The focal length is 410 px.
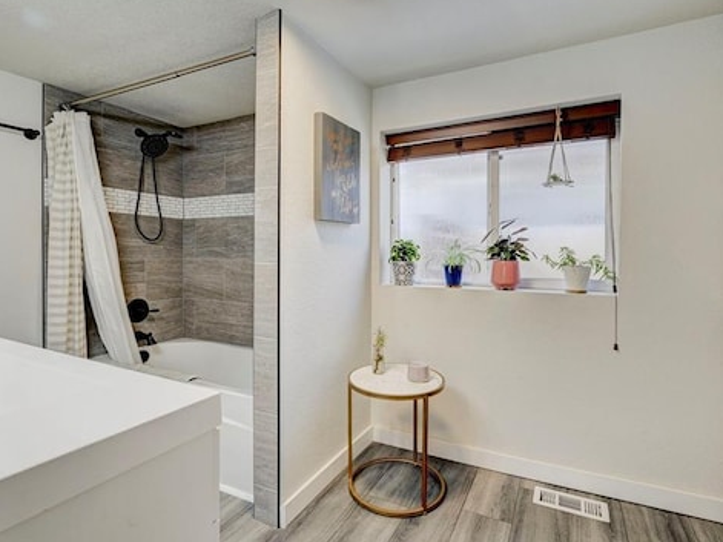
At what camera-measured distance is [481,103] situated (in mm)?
2222

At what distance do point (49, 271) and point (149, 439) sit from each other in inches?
86.5

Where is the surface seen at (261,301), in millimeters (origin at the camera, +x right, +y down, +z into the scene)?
(-443, 133, 1812)

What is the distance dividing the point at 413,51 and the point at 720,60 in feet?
4.42

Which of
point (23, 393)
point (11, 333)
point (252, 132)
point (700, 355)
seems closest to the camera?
point (23, 393)

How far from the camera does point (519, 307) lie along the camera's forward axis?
2170 millimetres

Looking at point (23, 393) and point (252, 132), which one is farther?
point (252, 132)

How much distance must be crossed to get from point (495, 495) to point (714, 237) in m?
1.56

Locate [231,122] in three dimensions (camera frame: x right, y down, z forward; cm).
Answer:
(-101, -115, 309)

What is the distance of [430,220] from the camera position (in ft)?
8.33

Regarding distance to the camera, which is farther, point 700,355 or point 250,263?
point 250,263

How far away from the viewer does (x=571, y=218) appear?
7.11 feet

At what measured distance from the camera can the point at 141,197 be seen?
2.98 metres

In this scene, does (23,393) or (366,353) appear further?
(366,353)

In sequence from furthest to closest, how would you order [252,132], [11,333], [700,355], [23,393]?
[252,132], [11,333], [700,355], [23,393]

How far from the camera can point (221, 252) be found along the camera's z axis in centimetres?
315

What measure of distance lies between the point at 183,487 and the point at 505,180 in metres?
2.13

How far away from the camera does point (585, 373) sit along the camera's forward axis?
2.04m

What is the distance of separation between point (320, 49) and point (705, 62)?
5.74 ft

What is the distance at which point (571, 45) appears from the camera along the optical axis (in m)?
1.98

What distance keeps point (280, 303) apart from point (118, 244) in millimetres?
1736

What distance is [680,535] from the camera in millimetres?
1735

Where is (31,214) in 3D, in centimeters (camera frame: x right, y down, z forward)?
(-192, -34, 237)
